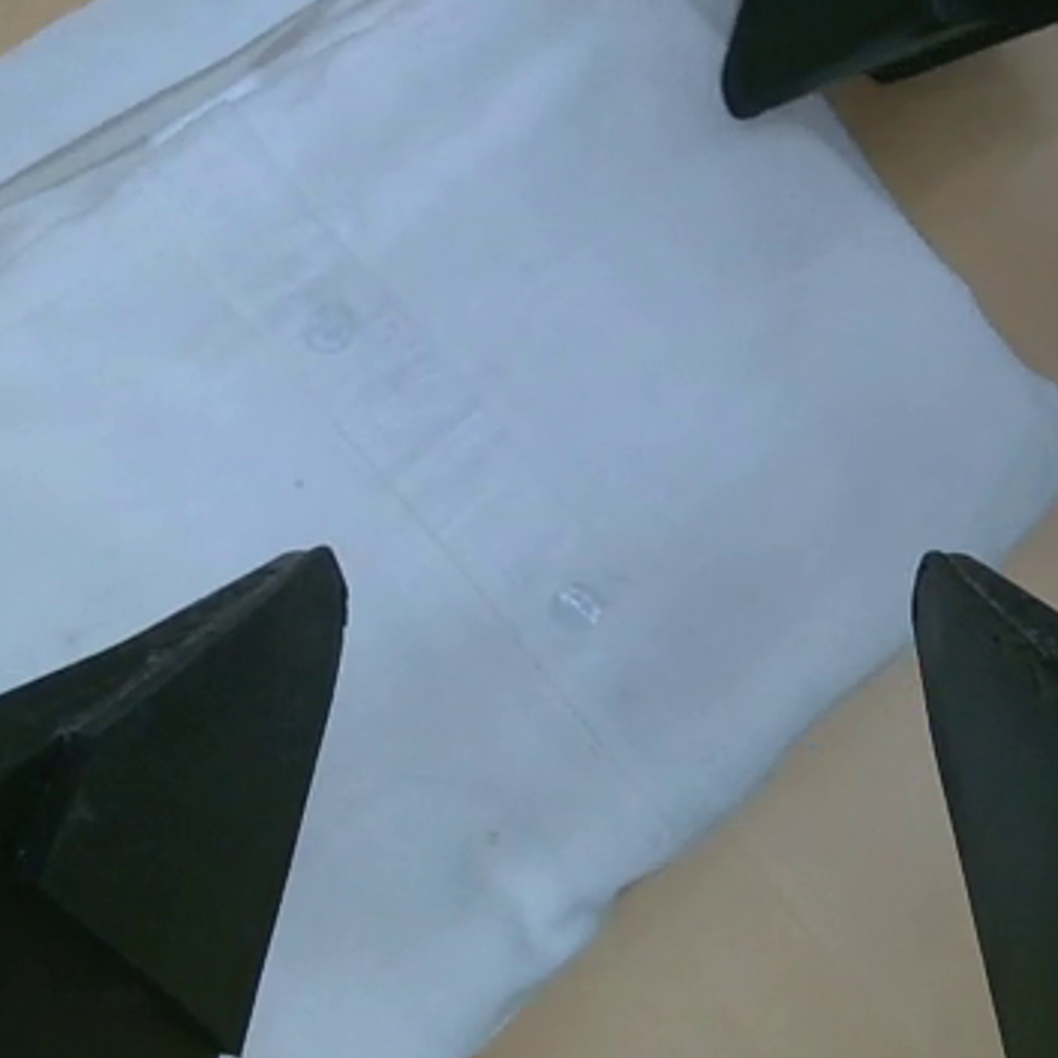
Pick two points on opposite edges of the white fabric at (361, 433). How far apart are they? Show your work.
True size ≈ 26.9 cm
Edge pixels: (28, 47), (702, 827)
Apparent size = √((702 - 28)² + (827 - 47)²) = 1031 px
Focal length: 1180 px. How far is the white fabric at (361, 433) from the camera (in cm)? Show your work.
Distance = focal length × true size / apparent size = 1180 × 26.9 / 1031 = 30.8 cm
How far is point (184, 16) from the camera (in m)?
0.32
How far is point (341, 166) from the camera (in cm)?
29.6
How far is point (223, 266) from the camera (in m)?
0.30
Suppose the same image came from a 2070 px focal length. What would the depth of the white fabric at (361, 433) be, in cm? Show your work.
Distance = focal length × true size / apparent size = 2070 × 26.9 / 1031 = 54.0 cm
